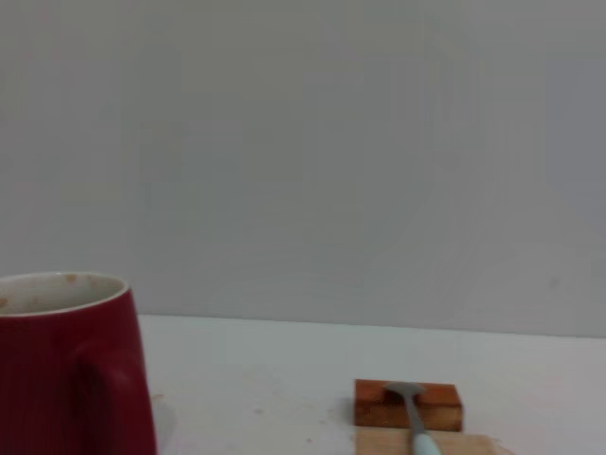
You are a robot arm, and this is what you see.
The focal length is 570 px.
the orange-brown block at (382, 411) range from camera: 32.5 centimetres.
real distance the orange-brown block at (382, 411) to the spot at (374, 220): 19.3 centimetres.
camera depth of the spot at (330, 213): 48.5 centimetres.
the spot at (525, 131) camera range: 45.5 centimetres.
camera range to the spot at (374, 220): 48.3 centimetres.
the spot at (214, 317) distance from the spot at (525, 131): 30.6 centimetres.
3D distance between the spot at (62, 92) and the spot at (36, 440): 32.6 centimetres.
